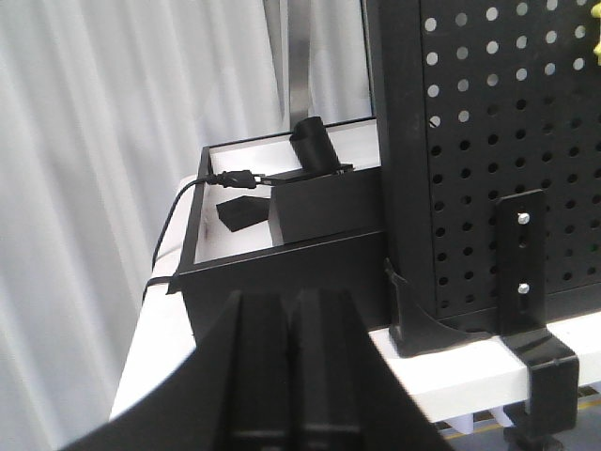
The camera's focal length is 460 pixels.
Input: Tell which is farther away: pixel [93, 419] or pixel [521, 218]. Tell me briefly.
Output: Between pixel [93, 419] and pixel [521, 218], the one lying at greater depth is pixel [93, 419].
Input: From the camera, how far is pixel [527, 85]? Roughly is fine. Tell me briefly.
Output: Measured from the camera, pixel [527, 85] is 0.24 m away.
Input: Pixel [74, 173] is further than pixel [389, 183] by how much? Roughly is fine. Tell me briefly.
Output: Along the optical axis, pixel [74, 173] is offset behind pixel [389, 183] by 0.70 m.
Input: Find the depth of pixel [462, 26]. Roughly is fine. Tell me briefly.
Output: The estimated depth of pixel [462, 26] from the camera is 0.23 m.
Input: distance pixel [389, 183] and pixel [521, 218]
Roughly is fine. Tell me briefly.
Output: The distance separating pixel [389, 183] and pixel [521, 218] is roughly 0.08 m.
